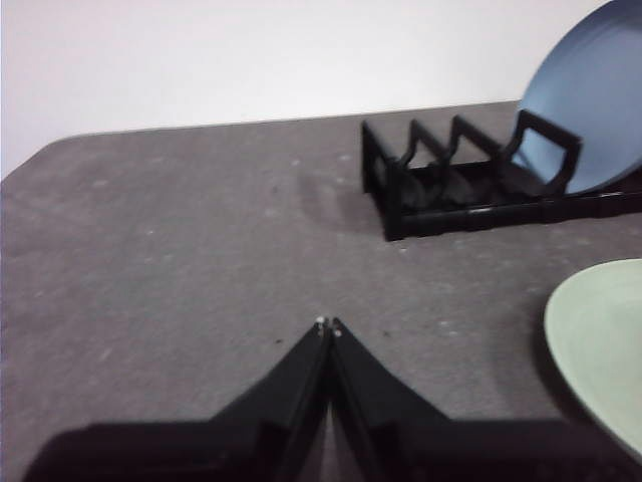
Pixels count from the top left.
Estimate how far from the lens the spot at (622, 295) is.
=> 30.7 centimeters
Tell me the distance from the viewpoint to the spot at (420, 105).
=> 77.2 centimeters
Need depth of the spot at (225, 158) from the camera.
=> 60.6 centimeters
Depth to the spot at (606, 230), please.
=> 40.8 centimeters
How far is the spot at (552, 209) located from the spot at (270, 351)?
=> 28.8 centimeters
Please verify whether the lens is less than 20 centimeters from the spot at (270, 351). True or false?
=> False
